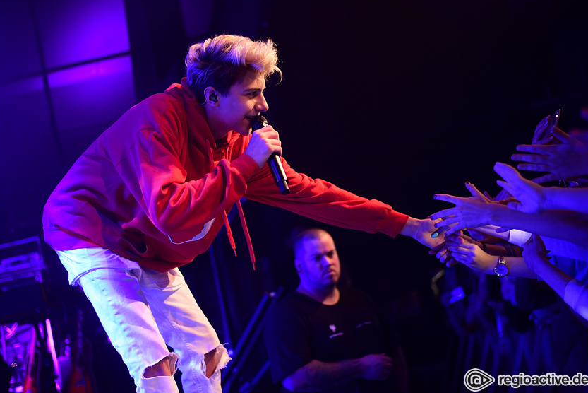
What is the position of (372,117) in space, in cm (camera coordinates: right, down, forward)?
(63, -63, 366)

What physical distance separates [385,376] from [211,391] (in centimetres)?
141

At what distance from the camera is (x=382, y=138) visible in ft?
12.0

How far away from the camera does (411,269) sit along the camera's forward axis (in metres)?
3.83

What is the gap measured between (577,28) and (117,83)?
342cm

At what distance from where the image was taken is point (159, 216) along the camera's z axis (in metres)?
1.41

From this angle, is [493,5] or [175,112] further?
[493,5]

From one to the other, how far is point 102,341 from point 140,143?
2.38m

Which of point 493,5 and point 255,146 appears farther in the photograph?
point 493,5

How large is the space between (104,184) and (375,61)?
2518 millimetres

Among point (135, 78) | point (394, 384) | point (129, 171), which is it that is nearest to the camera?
point (129, 171)

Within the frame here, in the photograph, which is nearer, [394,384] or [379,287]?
[394,384]

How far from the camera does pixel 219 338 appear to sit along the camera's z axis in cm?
355

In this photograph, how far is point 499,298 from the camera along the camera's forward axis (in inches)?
135

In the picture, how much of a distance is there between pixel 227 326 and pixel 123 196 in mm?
2122

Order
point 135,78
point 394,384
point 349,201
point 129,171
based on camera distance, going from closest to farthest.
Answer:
point 129,171, point 349,201, point 394,384, point 135,78

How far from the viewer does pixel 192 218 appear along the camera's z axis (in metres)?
1.45

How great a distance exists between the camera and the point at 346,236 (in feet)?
12.9

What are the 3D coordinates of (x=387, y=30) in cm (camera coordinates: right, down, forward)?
(72, -127, 346)

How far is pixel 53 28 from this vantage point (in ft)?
11.0

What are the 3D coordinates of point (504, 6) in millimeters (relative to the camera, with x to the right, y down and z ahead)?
(1501, -1353, 3238)

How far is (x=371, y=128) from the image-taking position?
3672mm

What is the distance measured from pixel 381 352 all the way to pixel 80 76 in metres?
3.00
